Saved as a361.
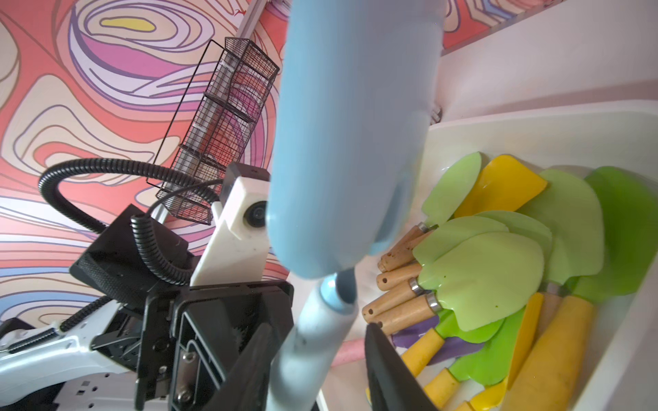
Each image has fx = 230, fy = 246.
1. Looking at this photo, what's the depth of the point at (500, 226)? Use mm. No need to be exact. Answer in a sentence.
The range from the camera to the point at (500, 226) is 241 millimetres.
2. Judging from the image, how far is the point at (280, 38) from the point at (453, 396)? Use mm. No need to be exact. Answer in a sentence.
The point at (453, 396) lies at a distance from the point at (280, 38) of about 714 millimetres.
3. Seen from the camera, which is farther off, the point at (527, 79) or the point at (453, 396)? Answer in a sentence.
In this photo, of the point at (527, 79) and the point at (453, 396), the more distant one is the point at (527, 79).
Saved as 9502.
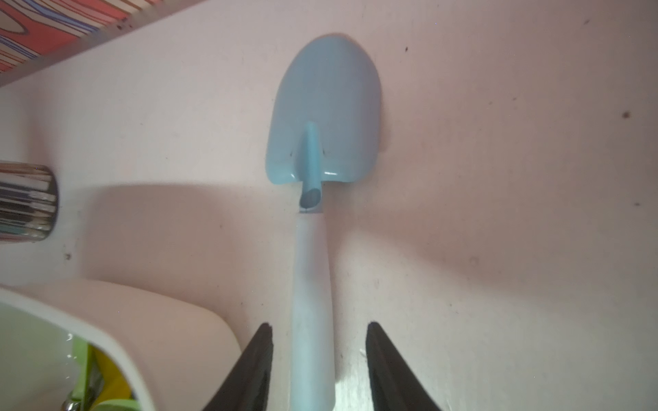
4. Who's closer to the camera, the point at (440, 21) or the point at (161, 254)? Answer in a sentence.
Weighing the point at (440, 21) against the point at (161, 254) for camera distance, the nearer is the point at (440, 21).
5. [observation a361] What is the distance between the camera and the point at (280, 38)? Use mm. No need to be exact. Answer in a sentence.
The point at (280, 38) has a depth from the camera of 588 millimetres.
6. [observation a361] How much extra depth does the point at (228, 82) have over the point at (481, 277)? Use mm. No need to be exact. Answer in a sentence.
The range offset of the point at (228, 82) beyond the point at (481, 277) is 320 millimetres.
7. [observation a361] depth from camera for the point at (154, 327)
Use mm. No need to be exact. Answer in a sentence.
In camera coordinates, the point at (154, 327) has a depth of 145 millimetres.
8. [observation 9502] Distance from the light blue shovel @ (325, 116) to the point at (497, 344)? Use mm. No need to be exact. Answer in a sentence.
The point at (497, 344) and the light blue shovel @ (325, 116) sit about 135 millimetres from each other.
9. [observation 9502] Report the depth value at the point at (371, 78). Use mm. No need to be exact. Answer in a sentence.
The z-distance from the camera to the point at (371, 78) is 131 millimetres.
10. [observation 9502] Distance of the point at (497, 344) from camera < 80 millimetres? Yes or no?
no
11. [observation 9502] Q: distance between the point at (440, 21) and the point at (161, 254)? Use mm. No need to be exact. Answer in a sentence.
Measured point to point, the point at (440, 21) and the point at (161, 254) are 251 millimetres apart.
